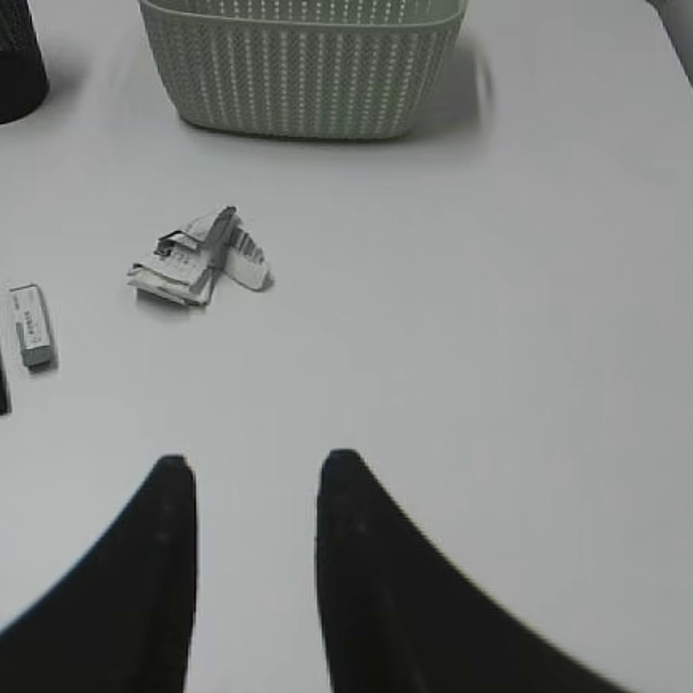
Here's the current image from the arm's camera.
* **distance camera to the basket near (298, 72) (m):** 0.467
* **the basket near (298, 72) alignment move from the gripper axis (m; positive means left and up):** (-0.030, 0.032)
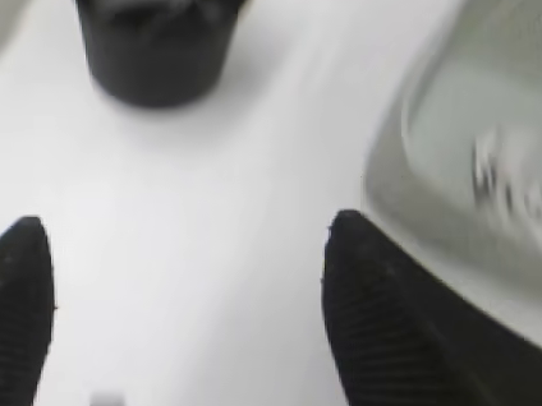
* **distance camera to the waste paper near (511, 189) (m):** 0.331
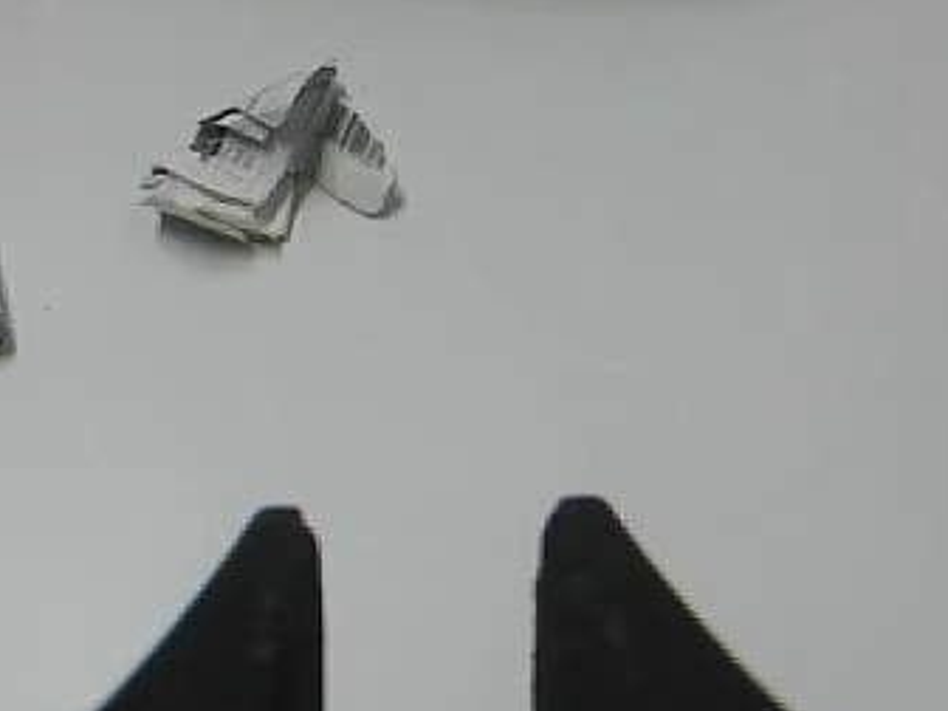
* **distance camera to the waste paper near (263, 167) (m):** 0.424
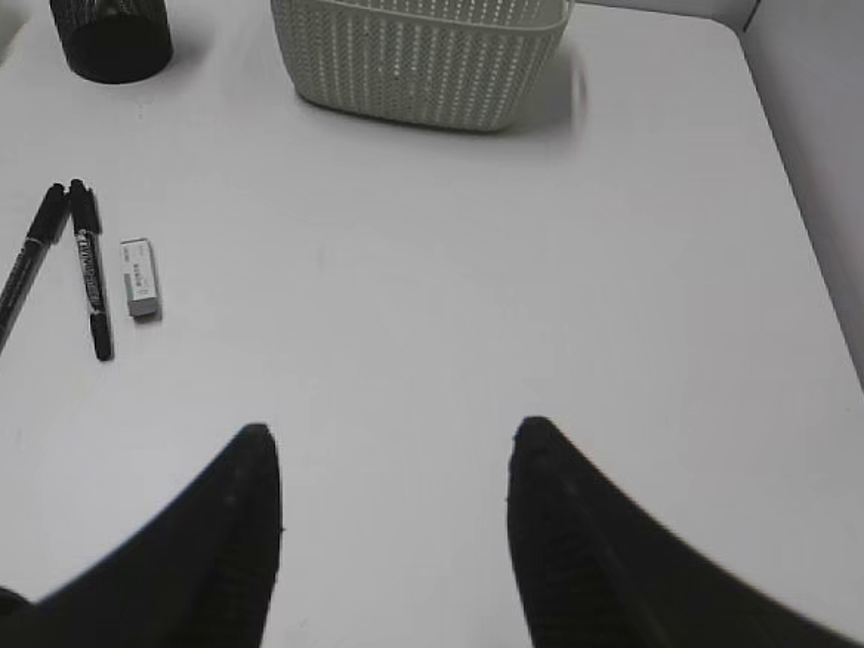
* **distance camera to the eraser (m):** 0.396
